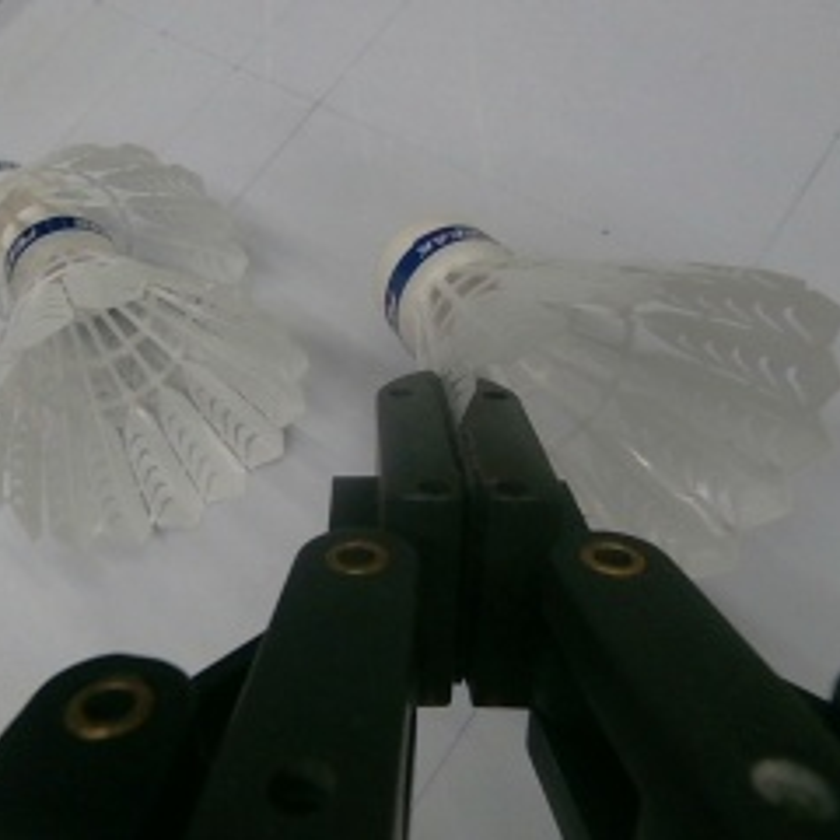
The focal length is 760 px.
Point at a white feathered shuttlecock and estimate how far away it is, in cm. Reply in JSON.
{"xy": [141, 397], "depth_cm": 17.5}
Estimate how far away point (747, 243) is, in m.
0.174
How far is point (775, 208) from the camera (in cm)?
17.6
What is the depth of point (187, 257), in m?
0.180
